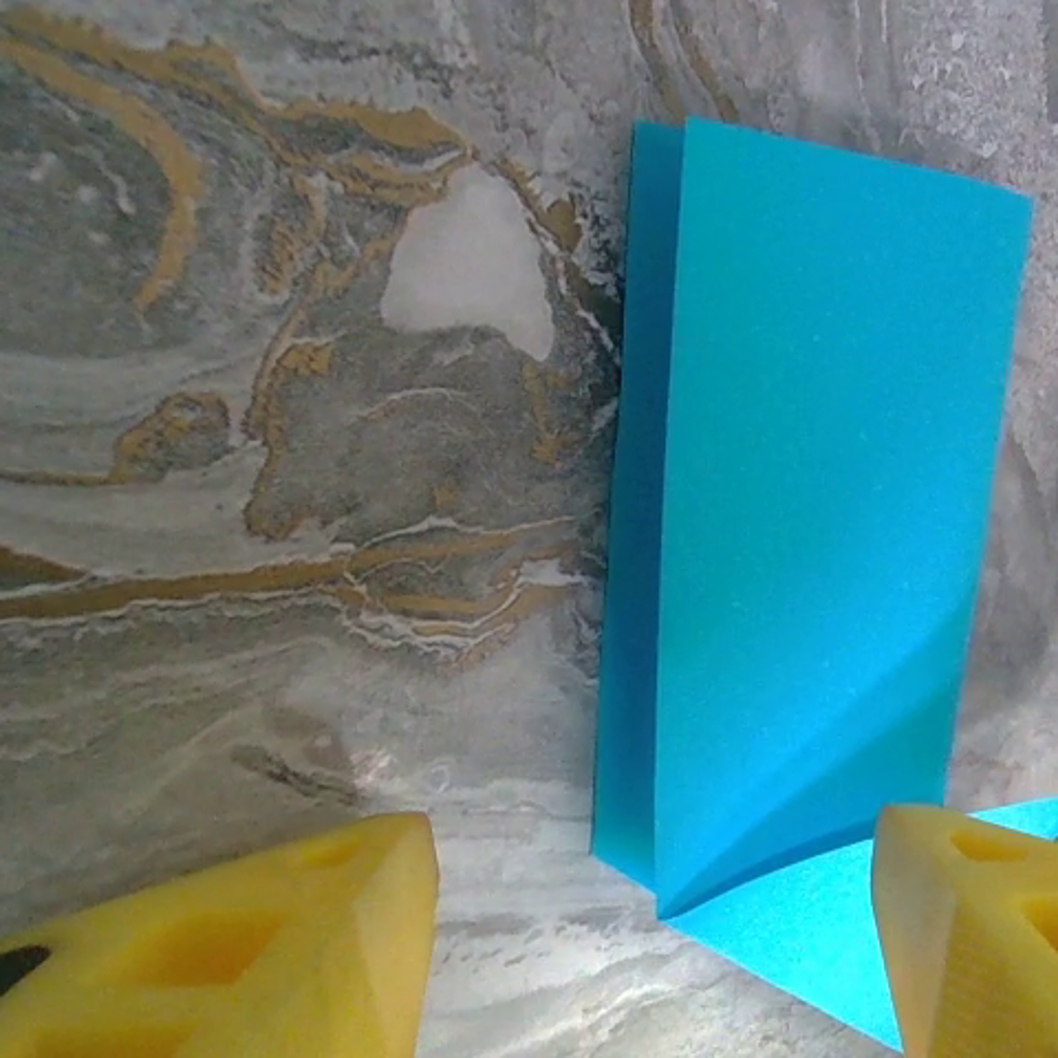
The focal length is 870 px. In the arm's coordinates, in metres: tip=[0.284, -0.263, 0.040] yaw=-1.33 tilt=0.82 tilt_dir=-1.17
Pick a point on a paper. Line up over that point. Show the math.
Paper: at (825, 296)
Where the gripper would land: (503, 761)
Error right in the picture ≈ 0.049 m
Error up in the picture ≈ 0.055 m
Picture right, in the arm's axes = (cos(yaw), sin(yaw)) = (cos(-1.33), sin(-1.33)) = (0.238, -0.971)
Picture up, in the arm's axes = (-sin(yaw), cos(yaw)) = (0.971, 0.238)
Move = error right × picture right + error up × picture up = 0.049 × (0.238, -0.971) + 0.055 × (0.971, 0.238) = (0.065, -0.034) m
Goal = tip + move = (0.284, -0.263) + (0.065, -0.034) = (0.349, -0.297) m
Distance to move = √(0.065² + (-0.034)²) = 0.073 m
Already lined up (within 0.02 m)? 0.073 ≥ 0.02, so no
